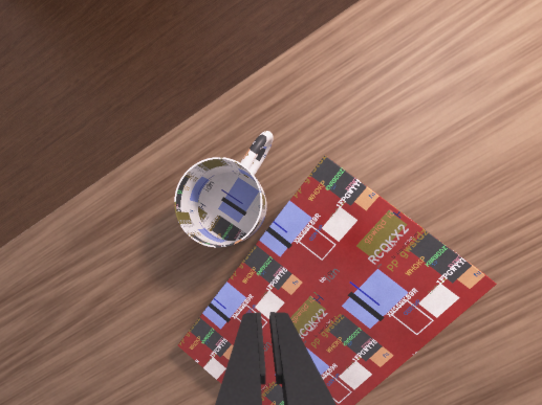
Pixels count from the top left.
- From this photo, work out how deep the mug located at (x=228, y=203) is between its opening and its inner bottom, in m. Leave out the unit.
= 0.064
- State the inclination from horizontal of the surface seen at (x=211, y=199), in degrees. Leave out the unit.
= 0
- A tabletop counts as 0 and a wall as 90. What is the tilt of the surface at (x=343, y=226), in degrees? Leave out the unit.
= 13
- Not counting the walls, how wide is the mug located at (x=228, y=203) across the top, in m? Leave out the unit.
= 0.076
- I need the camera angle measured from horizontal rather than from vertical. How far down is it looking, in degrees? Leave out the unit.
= 84
